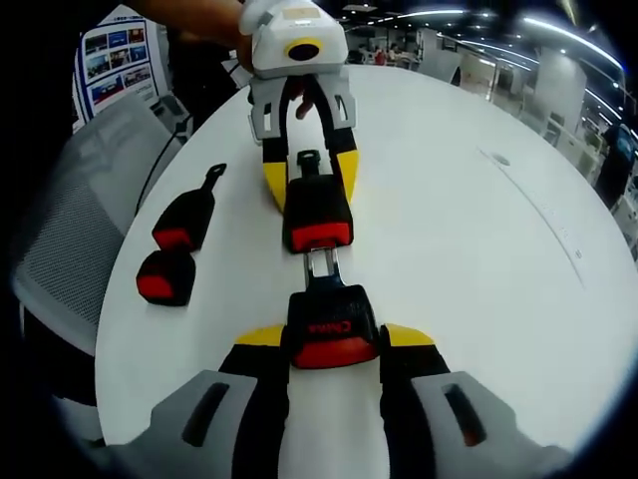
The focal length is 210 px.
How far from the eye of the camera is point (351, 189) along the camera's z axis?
18.1cm

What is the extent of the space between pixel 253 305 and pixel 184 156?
1.126ft

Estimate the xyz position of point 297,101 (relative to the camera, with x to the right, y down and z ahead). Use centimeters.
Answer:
(-7.4, -34.1, 45.7)

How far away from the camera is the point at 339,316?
10.6 cm

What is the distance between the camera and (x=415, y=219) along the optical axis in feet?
0.58

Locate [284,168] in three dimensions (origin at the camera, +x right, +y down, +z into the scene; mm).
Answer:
(-35, -56, 169)

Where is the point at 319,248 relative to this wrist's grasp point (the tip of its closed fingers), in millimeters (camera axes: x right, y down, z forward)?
(-9, -52, 30)

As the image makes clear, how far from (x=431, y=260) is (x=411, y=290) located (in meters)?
0.03

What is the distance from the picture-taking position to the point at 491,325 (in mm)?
108

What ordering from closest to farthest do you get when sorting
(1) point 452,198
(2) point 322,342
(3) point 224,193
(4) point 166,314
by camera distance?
(2) point 322,342
(4) point 166,314
(1) point 452,198
(3) point 224,193

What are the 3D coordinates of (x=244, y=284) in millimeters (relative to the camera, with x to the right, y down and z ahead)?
(-60, 37, 145)

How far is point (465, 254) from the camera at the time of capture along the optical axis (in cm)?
14.9

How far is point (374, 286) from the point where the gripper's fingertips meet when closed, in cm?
4.1

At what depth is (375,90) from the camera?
52.4 cm

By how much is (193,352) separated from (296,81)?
0.793 ft

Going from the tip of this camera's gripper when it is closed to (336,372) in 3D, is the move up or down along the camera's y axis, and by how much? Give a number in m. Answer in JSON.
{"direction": "down", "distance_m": 0.018}

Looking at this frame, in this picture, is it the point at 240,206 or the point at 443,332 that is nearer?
the point at 443,332

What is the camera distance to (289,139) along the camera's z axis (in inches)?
11.66

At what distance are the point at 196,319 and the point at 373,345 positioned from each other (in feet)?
0.41

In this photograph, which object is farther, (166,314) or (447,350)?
(166,314)

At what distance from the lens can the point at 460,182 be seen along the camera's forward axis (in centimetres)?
21.1

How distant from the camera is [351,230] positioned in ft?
0.49

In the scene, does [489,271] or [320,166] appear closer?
[489,271]

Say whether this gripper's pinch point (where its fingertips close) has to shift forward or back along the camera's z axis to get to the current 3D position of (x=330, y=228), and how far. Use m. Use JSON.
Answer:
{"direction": "forward", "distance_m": 0.020}

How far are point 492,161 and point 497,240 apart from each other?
0.19m

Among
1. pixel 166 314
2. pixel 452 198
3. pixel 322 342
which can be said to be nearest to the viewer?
pixel 322 342

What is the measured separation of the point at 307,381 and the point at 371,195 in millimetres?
167
